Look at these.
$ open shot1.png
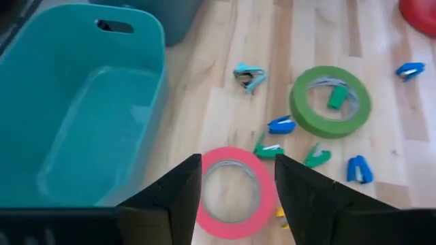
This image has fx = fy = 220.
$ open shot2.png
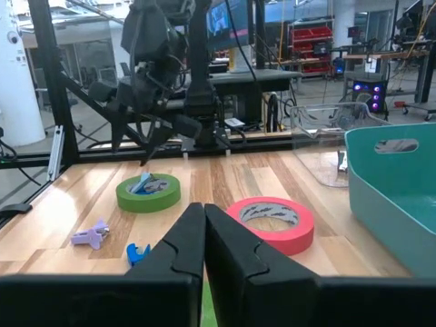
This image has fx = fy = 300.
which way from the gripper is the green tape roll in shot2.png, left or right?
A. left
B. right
A

